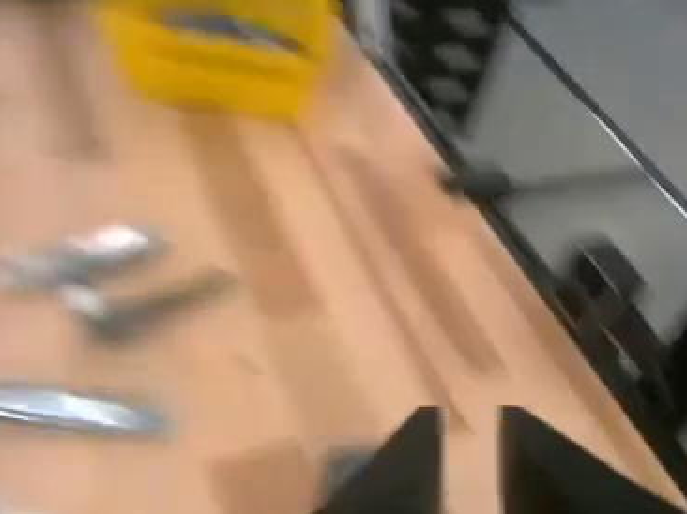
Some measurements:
- In a straight line, how far is the yellow bin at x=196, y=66 from the fingertips in centimetres? A rough figure will do.
- 40 centimetres.
